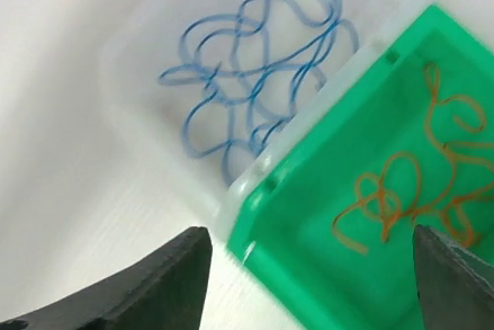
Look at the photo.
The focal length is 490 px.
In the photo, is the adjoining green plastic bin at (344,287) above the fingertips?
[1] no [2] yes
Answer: 1
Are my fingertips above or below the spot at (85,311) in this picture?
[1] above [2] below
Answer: 1
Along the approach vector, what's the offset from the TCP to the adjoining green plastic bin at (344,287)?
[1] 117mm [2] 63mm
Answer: 2
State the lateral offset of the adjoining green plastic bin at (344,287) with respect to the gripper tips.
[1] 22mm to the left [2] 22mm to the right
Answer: 2
